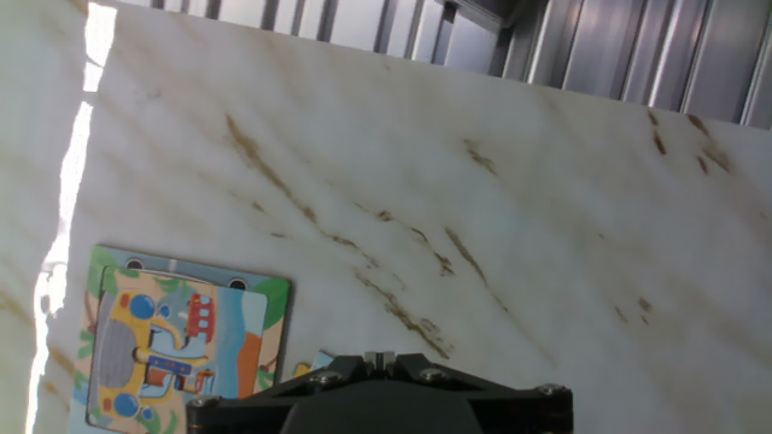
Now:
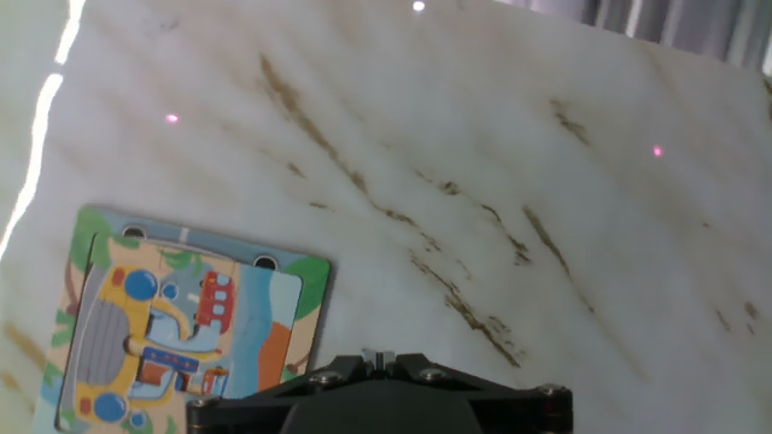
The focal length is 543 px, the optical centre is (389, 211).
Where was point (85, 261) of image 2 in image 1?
[98, 289]
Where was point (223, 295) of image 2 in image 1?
[206, 312]
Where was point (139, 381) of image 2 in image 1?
[146, 383]
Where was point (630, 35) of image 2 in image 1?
[529, 83]
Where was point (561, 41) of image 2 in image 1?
[467, 90]
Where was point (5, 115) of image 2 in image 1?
[31, 176]
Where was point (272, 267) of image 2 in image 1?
[242, 287]
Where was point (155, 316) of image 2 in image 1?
[154, 331]
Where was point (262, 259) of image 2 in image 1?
[235, 282]
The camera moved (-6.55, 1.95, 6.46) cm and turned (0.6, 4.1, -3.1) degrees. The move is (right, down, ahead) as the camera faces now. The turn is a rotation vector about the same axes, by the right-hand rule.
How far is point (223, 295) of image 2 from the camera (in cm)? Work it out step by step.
In image 1: (206, 312)
Lens distortion: small
With the camera's turn undone = (206, 312) rotated by (-0.6, -4.1, 3.1) degrees = (156, 309)
Parallax in x = 156 - 223 = -67 px
Pixels from centre = 156 - 389 = -233 px
Depth = (focal length * move right - pixels from centre * move ahead) / parallax = (543 * (-6.55) - (-233) * 6.46) / (-67) = (-3556.65 - (-1505.18)) / (-67) = -2051.47 / (-67) = 30.6 cm
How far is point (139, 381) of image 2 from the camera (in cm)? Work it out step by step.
In image 1: (146, 383)
Lens distortion: small
With the camera's turn undone = (146, 383) rotated by (-0.6, -4.1, 3.1) degrees = (87, 381)
Parallax in x = 87 - 139 = -52 px
Pixels from centre = 87 - 389 = -302 px
Depth = (focal length * move right - pixels from centre * move ahead) / parallax = (543 * (-6.55) - (-302) * 6.46) / (-52) = (-3556.65 - (-1950.92)) / (-52) = -1605.73 / (-52) = 30.9 cm
